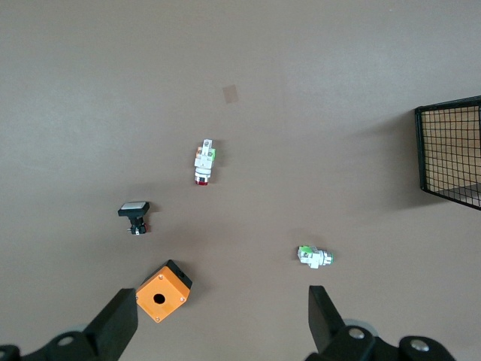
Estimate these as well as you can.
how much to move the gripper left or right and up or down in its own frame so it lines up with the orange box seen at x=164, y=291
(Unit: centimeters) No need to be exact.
13 left, 16 down
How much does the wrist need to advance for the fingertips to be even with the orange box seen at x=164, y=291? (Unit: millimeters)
349
